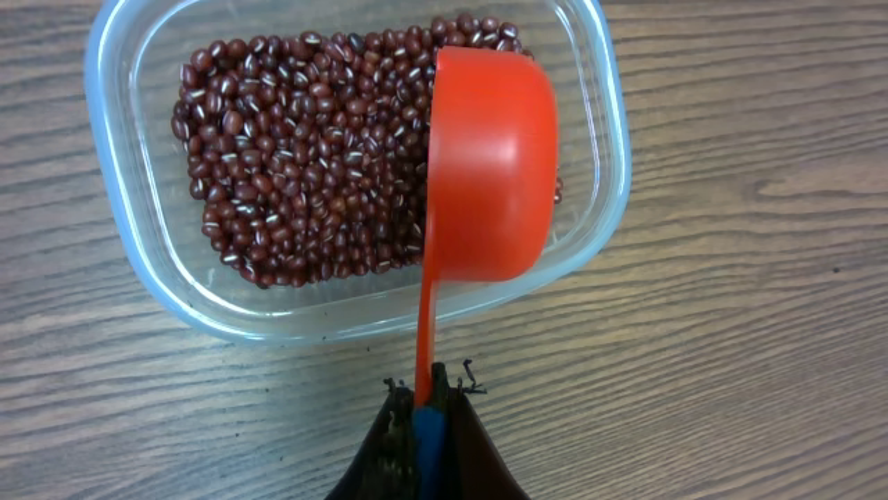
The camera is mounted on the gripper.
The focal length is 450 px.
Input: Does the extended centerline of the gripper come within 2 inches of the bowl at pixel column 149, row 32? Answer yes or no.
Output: No.
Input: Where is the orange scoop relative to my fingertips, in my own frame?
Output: Shift 0.5 inches right, 2.2 inches up and 1.6 inches forward.
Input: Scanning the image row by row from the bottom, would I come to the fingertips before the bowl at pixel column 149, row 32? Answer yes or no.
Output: Yes.
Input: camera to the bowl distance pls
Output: Its depth is about 4.8 inches.
